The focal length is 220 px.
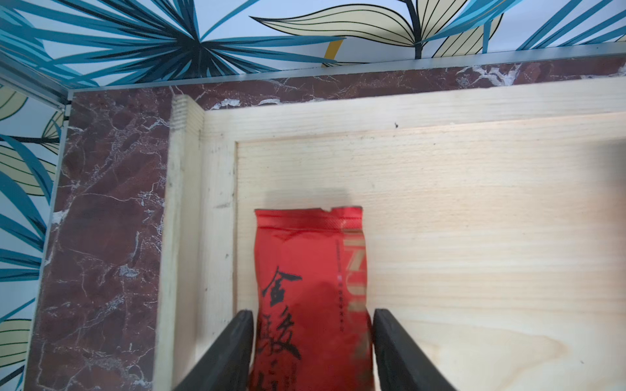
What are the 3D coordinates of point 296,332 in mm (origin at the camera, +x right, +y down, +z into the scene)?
(-6, 46, 79)

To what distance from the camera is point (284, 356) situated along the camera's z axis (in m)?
0.078

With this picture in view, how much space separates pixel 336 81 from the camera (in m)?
0.364

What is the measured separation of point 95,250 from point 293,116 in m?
0.415

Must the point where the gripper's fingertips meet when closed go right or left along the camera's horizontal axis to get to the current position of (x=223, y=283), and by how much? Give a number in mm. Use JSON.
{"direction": "left", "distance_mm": 45}

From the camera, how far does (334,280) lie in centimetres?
8.2

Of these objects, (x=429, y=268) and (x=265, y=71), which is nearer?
(x=429, y=268)

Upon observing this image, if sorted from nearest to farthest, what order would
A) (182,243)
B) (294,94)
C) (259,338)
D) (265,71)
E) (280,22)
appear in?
(259,338) < (182,243) < (280,22) < (294,94) < (265,71)

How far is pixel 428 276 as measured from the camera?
4.35 inches

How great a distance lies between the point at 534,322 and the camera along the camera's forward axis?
0.343 feet

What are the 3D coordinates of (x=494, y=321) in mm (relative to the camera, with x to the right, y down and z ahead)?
(88, 57, 106)

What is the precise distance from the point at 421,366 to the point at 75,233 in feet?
1.640

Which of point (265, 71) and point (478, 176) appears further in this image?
point (265, 71)

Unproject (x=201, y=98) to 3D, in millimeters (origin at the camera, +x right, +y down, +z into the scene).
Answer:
(-190, -154, 373)

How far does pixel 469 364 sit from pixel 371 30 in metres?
0.379

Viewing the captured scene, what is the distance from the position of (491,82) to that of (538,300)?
367 mm

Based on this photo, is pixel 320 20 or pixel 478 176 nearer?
pixel 478 176

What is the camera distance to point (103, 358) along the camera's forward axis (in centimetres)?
31.6

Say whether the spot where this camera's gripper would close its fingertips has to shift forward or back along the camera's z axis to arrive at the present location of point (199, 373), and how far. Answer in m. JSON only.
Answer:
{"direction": "back", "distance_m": 0.035}

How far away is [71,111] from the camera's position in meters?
0.386

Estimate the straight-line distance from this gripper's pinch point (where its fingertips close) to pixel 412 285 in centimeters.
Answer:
5.3

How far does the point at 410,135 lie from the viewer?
120 mm

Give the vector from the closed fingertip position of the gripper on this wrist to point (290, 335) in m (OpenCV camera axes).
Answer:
(-0.008, -0.003, -0.017)

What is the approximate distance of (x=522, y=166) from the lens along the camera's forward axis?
0.116 m

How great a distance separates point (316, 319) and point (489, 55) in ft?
1.623

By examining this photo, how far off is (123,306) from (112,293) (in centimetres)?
2.6

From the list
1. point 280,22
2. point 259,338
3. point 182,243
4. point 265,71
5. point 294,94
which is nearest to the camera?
point 259,338
